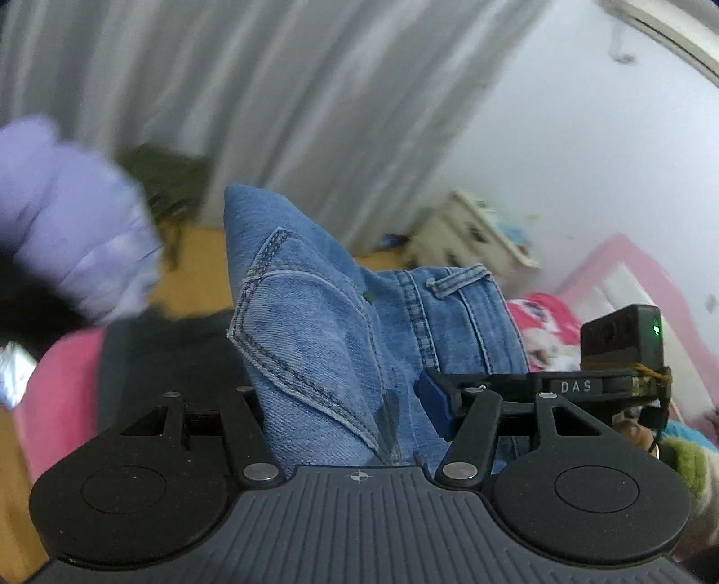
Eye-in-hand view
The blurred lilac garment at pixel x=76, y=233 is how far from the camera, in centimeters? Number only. 40.9
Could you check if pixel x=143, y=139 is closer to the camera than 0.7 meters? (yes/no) no
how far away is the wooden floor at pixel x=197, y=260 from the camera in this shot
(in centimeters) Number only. 114.5
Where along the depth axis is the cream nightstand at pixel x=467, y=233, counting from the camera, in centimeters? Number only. 163.9
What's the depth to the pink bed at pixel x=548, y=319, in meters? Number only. 1.219
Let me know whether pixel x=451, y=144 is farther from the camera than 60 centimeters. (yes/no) yes
